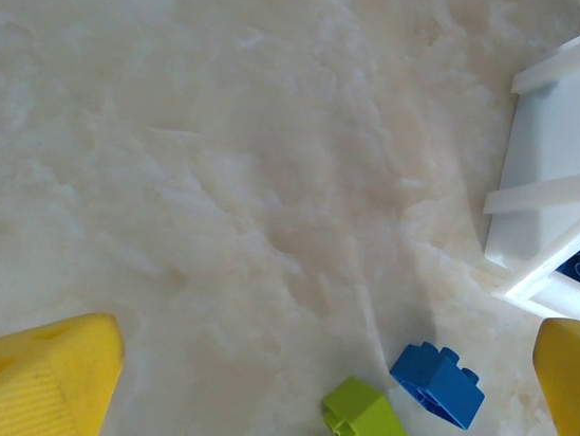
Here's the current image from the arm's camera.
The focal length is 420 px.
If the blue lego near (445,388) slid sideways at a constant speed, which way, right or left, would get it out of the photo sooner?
Right

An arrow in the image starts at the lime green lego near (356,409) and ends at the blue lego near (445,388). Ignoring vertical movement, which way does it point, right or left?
Right

